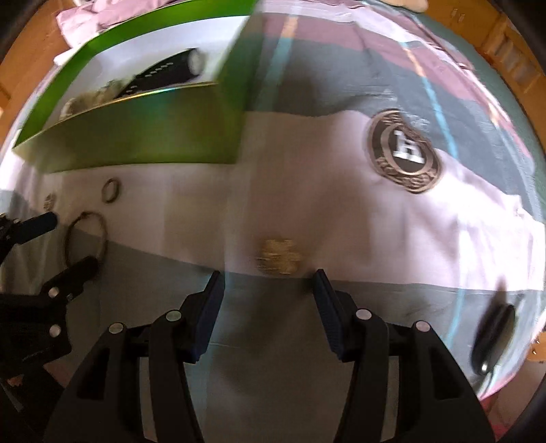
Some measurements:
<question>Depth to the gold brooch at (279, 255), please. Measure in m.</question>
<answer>0.126</answer>
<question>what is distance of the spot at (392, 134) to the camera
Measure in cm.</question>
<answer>14.4</answer>
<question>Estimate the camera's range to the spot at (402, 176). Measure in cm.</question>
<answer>14.0</answer>
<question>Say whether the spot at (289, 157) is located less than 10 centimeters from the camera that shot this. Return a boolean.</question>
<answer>False</answer>
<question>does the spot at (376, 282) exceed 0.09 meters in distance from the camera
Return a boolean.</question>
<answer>True</answer>
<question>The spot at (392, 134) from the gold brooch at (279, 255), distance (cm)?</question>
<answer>13.6</answer>
